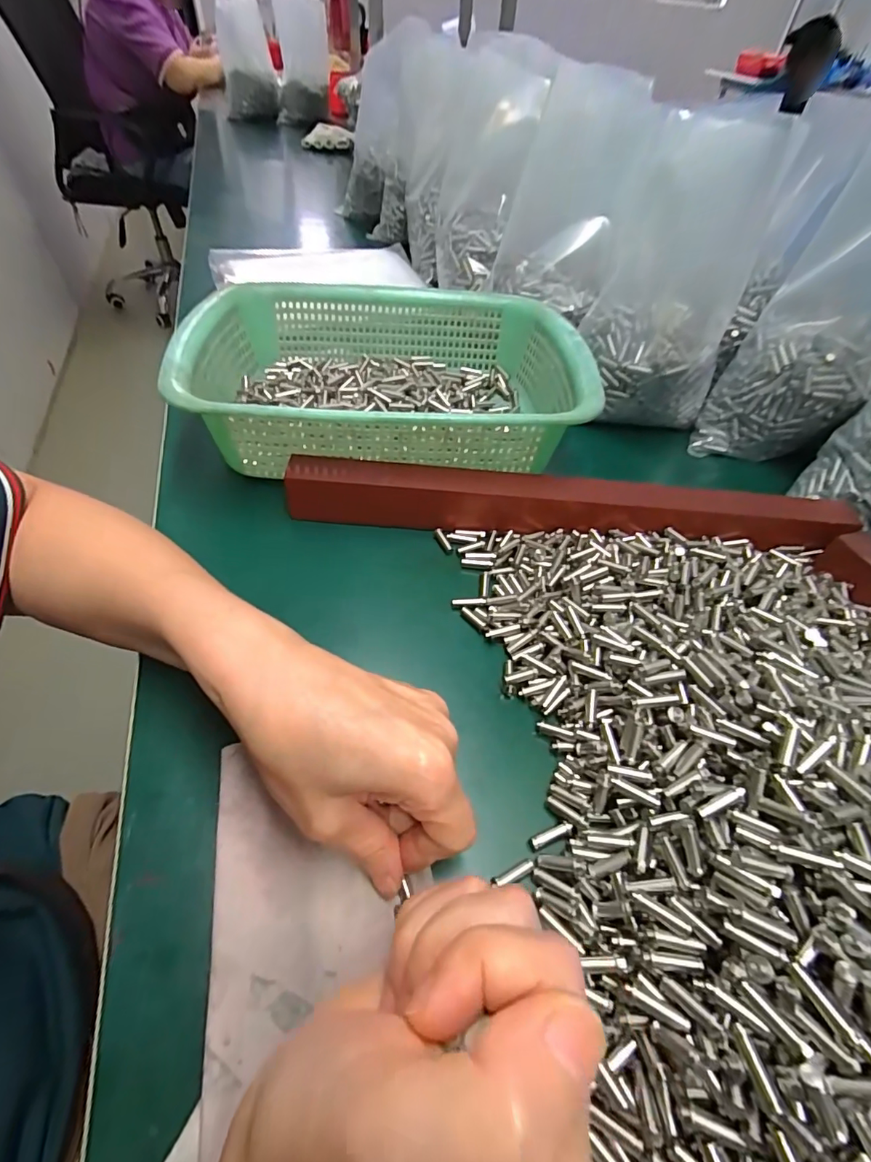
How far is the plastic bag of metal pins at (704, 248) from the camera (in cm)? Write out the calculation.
Opposite edges: (733, 106), (613, 423)
True size ≈ 27.9 cm
Size in pixels = √((733 - 613)² + (423 - 106)²) = 339 px
Focal length ≈ 480 px
Distance = focal length × true size / size in pixels = 480 × 27.9 / 339 = 39.5 cm
